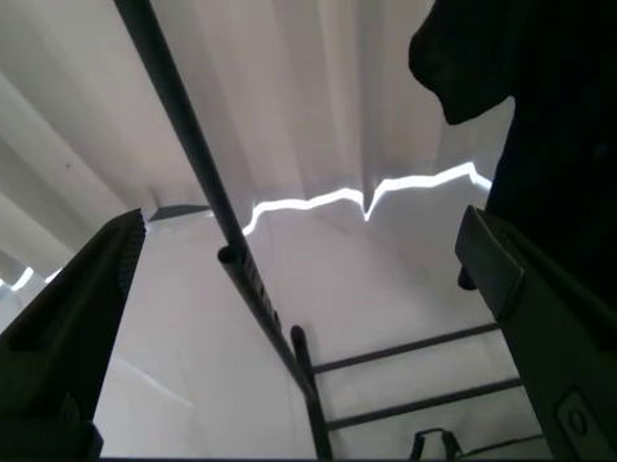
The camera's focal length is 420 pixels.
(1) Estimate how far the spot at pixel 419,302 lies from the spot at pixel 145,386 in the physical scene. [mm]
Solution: 801 millimeters
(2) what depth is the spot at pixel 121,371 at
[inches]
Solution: 46 inches
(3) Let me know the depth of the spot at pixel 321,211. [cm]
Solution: 141 centimeters
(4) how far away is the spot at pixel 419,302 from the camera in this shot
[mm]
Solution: 1198 millimeters
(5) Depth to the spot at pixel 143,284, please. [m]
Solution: 1.32 meters
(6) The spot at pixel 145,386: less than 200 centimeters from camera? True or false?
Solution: true
